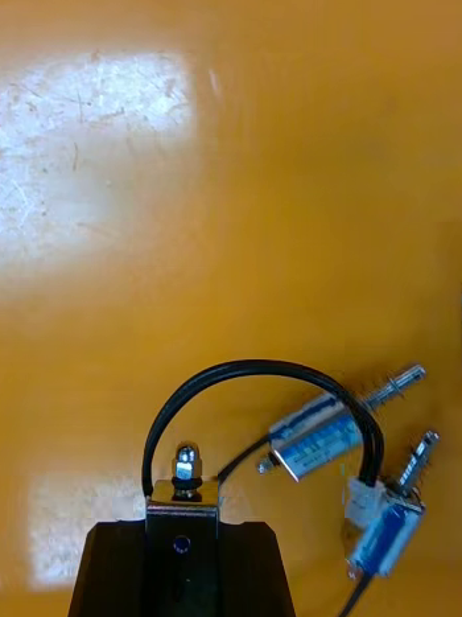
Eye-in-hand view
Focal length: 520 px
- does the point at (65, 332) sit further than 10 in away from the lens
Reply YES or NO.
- NO
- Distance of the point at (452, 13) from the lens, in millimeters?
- 149 mm
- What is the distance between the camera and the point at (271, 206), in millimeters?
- 162 mm
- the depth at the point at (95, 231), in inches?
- 6.4 in
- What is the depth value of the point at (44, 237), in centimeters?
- 16.4 cm
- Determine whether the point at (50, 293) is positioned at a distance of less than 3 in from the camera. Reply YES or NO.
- NO
